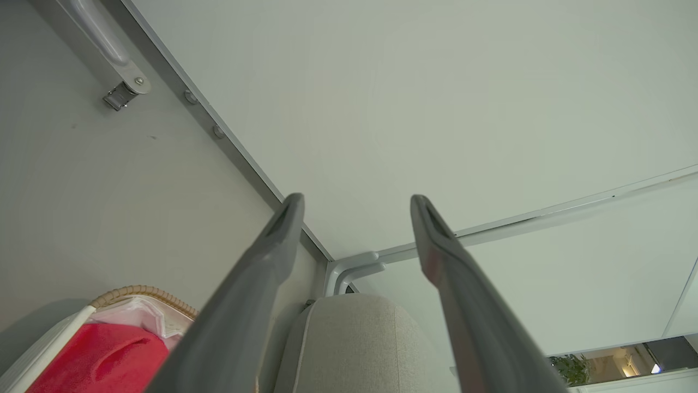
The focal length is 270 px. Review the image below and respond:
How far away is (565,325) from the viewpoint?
1.090m

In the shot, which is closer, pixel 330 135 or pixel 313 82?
pixel 313 82

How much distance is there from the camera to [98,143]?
1.494ft

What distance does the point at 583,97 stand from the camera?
1.773 feet

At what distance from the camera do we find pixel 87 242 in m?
0.399

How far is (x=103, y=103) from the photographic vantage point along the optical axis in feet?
1.578

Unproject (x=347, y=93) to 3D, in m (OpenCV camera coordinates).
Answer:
(-0.002, -0.210, 0.585)

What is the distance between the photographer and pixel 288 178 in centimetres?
74.2

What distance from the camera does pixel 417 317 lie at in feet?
3.711

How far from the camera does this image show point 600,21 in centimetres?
45.4

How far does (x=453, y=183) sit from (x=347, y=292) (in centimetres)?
60.9

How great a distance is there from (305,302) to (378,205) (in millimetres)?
394

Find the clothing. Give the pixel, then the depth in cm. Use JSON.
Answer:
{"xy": [103, 357], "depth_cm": 26.1}

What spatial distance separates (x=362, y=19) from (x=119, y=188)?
0.546 meters

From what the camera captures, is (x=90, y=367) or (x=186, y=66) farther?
(x=186, y=66)

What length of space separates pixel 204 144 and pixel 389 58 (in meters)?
0.500

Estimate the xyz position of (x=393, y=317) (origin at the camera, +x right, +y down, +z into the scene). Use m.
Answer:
(0.105, 0.301, 0.610)

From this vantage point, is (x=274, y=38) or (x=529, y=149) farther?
(x=529, y=149)
